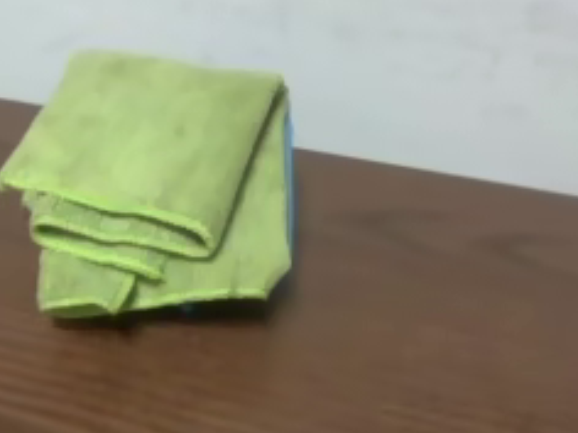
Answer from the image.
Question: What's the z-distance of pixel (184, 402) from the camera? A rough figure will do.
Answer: 36 cm

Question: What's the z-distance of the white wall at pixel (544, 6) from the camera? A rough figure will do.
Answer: 60 cm

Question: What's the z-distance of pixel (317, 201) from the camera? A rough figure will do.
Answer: 56 cm

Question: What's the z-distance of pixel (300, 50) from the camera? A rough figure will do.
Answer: 65 cm

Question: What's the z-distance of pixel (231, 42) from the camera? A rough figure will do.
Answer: 66 cm

